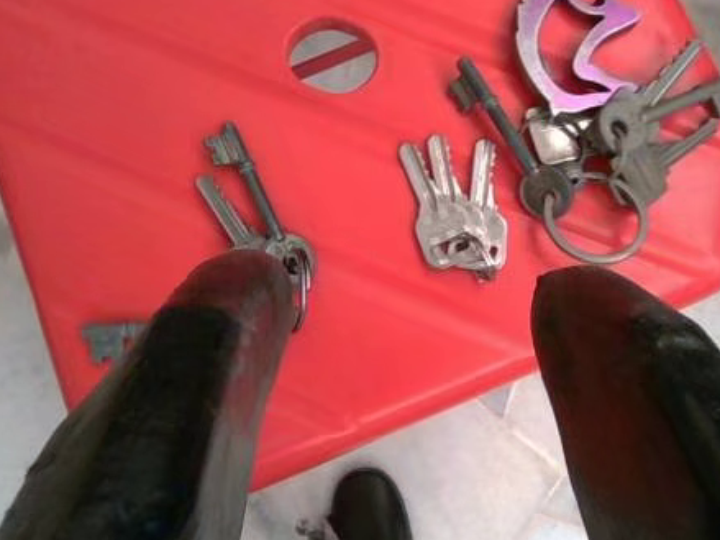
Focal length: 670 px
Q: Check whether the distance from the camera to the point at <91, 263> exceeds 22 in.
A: Nope
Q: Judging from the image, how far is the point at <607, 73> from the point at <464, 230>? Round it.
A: 8 cm
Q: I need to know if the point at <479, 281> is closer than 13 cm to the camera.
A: Nope
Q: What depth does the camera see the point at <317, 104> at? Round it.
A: 24 cm
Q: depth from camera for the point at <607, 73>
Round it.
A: 24 cm
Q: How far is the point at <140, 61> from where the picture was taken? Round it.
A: 24 cm
